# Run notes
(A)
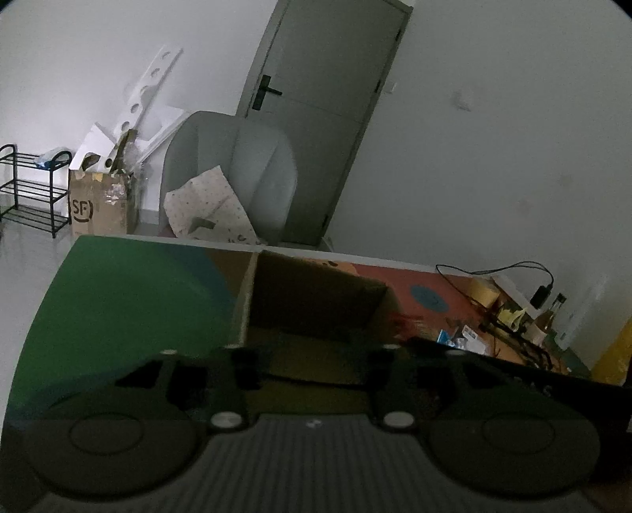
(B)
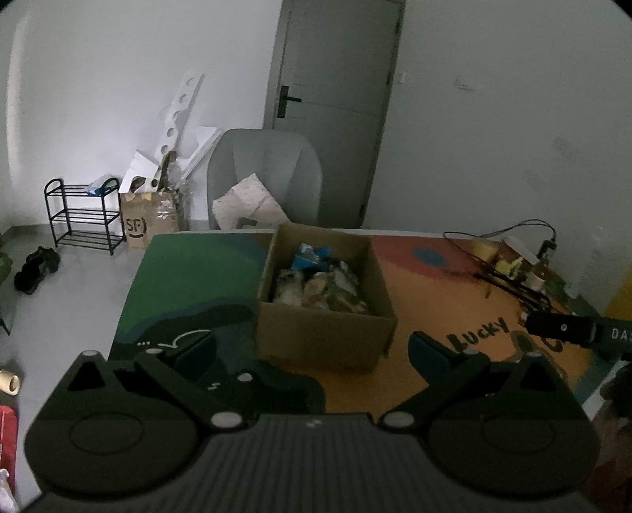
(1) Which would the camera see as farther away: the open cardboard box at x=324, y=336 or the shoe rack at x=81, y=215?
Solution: the shoe rack
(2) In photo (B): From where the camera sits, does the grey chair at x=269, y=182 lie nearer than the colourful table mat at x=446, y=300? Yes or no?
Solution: no
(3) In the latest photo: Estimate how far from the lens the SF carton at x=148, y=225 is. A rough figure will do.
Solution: 164 centimetres
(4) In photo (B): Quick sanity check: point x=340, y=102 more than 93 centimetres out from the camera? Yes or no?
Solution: yes
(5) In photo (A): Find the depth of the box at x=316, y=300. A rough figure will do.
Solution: 32 centimetres
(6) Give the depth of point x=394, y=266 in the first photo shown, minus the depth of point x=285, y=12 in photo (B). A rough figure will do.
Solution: -75 centimetres
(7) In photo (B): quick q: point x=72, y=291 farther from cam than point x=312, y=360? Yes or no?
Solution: yes
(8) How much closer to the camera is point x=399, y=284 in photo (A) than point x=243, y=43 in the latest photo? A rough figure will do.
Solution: 89 centimetres
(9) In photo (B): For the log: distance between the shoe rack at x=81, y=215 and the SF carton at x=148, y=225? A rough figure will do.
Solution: 75 centimetres
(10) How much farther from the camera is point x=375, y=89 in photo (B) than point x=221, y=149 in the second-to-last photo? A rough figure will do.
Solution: 89 centimetres
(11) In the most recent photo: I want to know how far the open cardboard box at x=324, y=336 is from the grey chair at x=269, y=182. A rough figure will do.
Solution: 98 centimetres
